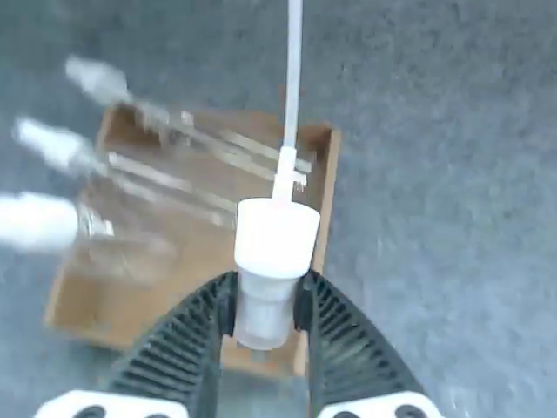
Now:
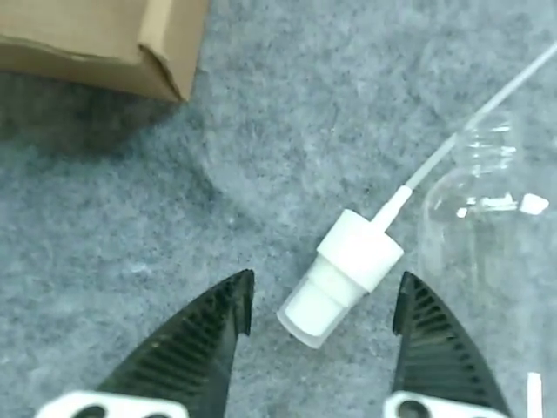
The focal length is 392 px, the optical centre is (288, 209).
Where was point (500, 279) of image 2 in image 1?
out of view
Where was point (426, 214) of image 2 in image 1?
out of view
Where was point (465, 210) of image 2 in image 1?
out of view
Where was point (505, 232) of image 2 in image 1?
out of view
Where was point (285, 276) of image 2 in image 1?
out of view
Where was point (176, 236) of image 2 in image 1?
out of view
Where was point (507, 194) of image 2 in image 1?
out of view
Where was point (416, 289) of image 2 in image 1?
on the gripper
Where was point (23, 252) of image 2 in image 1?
out of view
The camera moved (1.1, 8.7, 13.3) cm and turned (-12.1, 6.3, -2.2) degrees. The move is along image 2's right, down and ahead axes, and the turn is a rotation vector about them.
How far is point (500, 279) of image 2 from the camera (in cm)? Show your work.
Same point in image 1: out of view, so can't triangulate
Depth by eye ~ 13.2 cm
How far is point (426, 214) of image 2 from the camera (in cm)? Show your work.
Same point in image 1: out of view, so can't triangulate
Depth by eye ~ 13.3 cm
